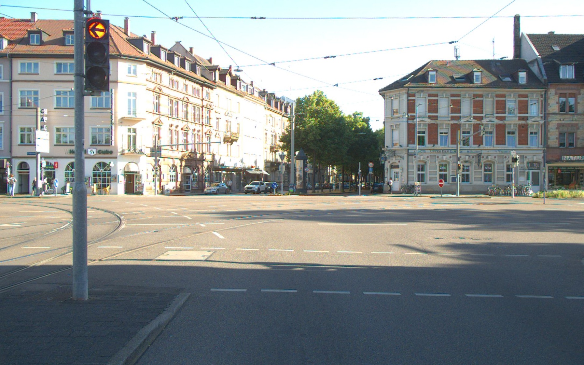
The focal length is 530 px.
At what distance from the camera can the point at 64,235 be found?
42.5ft

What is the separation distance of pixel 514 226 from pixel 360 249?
313 inches

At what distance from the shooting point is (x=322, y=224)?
1667 centimetres

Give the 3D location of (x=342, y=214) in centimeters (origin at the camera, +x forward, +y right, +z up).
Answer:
(2069, 198, -119)

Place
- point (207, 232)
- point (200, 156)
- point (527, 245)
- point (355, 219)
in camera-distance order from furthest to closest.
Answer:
point (200, 156) > point (355, 219) > point (207, 232) > point (527, 245)

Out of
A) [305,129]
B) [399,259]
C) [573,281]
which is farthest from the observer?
[305,129]

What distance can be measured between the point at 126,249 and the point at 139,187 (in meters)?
49.7

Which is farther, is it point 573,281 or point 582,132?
point 582,132

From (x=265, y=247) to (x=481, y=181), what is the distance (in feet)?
169

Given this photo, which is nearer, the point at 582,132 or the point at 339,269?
the point at 339,269

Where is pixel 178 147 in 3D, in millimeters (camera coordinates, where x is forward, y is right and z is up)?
(66996, -14399, 4249)

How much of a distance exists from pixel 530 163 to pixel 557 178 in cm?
747

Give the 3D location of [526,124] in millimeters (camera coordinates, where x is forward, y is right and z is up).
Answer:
(57850, 25997, 6109)

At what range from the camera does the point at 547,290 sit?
289 inches

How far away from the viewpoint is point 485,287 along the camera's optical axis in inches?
296

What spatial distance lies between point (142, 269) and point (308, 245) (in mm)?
4370

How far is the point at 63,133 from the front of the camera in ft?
189

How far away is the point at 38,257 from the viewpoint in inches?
372

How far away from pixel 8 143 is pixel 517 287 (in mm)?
60425

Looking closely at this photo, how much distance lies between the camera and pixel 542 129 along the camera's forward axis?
2277 inches

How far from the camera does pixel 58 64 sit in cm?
5754

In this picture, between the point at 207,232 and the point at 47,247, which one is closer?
the point at 47,247

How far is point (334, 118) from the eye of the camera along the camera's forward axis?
230 feet
